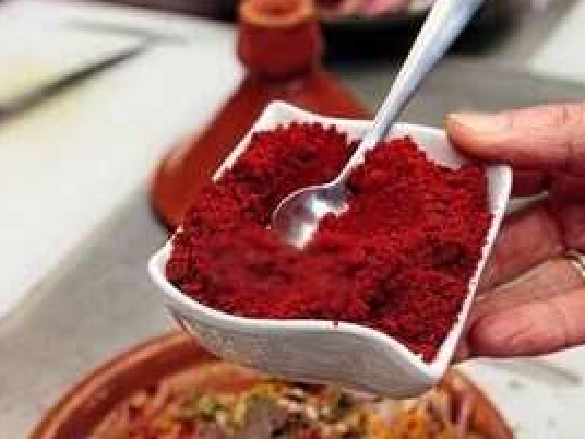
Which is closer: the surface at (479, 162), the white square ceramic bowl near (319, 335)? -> the white square ceramic bowl near (319, 335)
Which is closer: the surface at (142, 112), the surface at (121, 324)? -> the surface at (121, 324)
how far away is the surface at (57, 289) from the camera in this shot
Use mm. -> 746 millimetres
